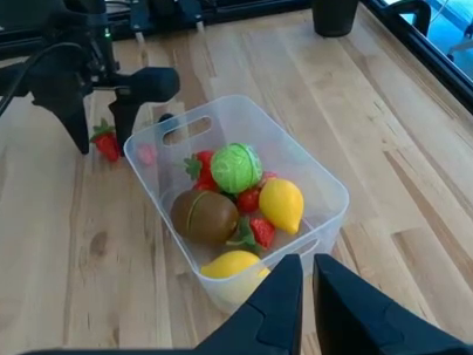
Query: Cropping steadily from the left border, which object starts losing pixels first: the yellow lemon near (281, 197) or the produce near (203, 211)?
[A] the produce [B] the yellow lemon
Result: A
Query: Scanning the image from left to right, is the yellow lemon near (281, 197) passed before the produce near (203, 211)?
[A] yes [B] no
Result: B
